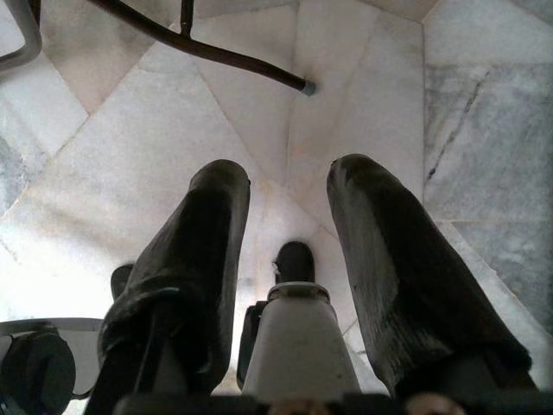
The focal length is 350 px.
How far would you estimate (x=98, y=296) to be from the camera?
68.2 centimetres

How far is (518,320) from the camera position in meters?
0.641

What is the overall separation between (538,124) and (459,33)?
0.229m

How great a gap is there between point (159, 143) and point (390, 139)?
1.460ft

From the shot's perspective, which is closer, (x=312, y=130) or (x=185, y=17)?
(x=185, y=17)

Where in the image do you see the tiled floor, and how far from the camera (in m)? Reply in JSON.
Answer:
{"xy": [483, 129], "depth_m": 0.651}

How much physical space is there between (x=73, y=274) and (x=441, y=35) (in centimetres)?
85.3

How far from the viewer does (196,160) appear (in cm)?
67.1

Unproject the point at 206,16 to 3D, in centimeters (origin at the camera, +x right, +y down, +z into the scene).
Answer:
(-12.7, -36.2, 67.3)

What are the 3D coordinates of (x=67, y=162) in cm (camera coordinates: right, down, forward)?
(-40.6, -8.0, 69.0)

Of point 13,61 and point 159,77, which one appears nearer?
point 13,61

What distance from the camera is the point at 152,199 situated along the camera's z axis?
67.5 cm

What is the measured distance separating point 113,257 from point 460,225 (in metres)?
0.670

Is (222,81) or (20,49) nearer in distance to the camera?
(20,49)

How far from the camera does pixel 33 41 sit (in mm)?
544

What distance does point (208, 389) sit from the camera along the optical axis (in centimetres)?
7.9

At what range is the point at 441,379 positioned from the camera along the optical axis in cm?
6.8

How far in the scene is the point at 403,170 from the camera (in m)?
0.655
